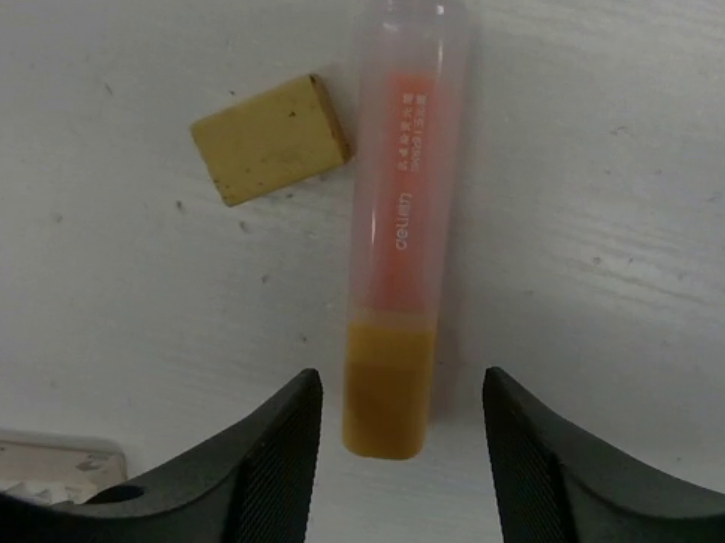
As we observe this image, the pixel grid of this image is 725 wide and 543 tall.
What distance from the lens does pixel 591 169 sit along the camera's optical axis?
0.470 feet

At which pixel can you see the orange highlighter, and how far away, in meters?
(402, 231), 0.143 meters

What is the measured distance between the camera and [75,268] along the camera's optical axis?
17.6 cm

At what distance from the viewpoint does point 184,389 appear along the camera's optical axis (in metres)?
0.18

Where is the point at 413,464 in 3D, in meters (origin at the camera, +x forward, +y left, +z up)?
(0.181, -0.016, -0.061)

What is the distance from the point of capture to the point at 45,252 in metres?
0.17

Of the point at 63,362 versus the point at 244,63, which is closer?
the point at 244,63

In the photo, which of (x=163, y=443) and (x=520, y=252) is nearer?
(x=520, y=252)

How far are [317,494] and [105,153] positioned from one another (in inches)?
4.74

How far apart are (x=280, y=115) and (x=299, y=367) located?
0.242ft

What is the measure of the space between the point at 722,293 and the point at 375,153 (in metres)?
0.10

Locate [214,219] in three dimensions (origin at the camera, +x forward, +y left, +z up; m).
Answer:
(0.164, 0.040, 0.014)

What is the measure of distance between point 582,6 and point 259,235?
9.8 centimetres

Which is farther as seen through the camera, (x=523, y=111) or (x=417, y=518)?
(x=417, y=518)

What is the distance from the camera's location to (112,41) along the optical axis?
15.2cm

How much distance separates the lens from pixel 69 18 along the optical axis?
152 millimetres

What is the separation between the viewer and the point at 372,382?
15.3 centimetres

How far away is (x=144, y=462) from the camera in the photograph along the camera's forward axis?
0.20 m
